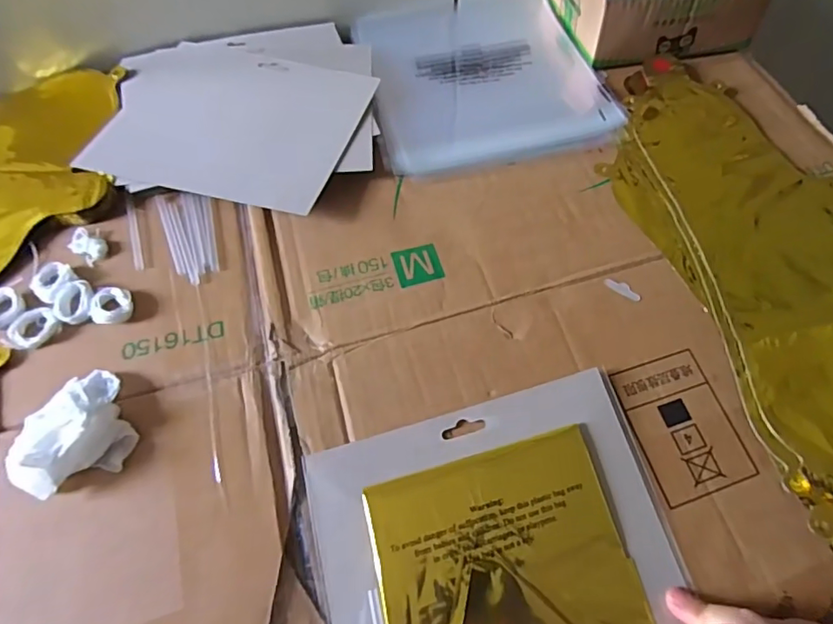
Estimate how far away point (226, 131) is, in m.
0.452
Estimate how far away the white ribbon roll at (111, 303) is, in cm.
36.6
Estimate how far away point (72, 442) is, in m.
0.298
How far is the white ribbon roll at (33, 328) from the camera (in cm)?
36.4
